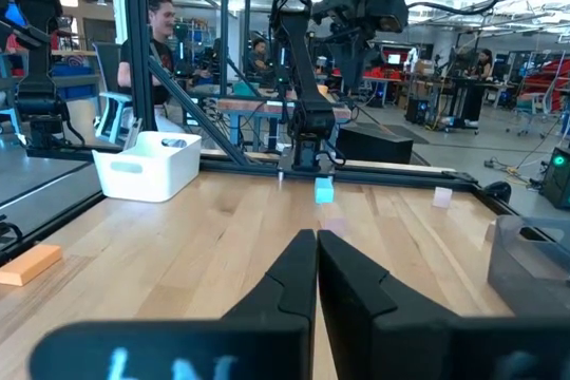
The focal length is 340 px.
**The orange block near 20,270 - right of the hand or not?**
Nope

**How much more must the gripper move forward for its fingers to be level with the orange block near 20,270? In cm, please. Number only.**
21.5

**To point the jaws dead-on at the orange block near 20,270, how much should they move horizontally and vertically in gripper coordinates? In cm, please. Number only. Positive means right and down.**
[-30.1, 15.3]

